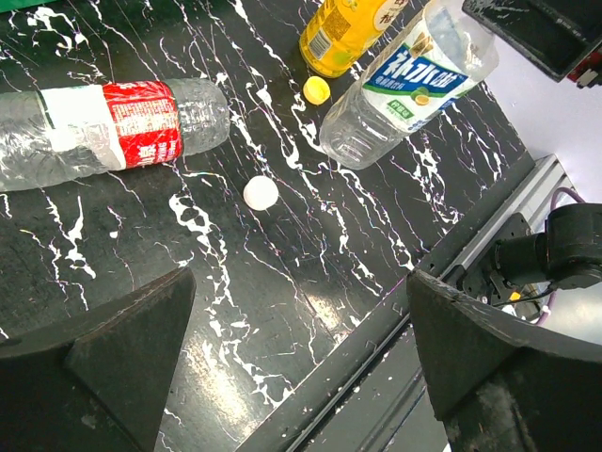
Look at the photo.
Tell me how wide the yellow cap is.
around 3.1 cm
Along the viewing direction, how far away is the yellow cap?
around 42.0 cm
